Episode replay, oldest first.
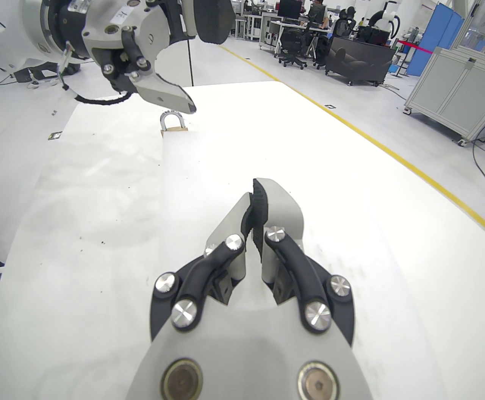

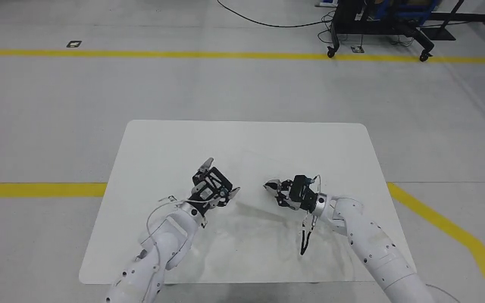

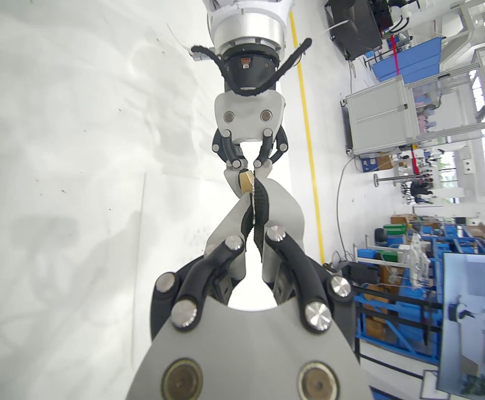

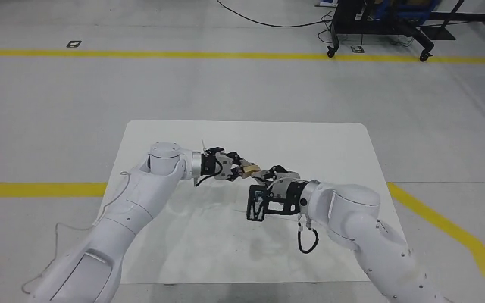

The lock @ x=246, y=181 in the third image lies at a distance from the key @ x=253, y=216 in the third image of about 7.5 centimetres.
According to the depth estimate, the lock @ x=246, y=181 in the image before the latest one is 18.4 centimetres from the camera.
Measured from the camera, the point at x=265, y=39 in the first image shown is 469.0 centimetres away.
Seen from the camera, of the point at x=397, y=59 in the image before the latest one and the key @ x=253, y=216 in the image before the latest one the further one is the point at x=397, y=59 in the image before the latest one.
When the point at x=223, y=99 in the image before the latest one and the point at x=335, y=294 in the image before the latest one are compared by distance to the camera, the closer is the point at x=335, y=294 in the image before the latest one.
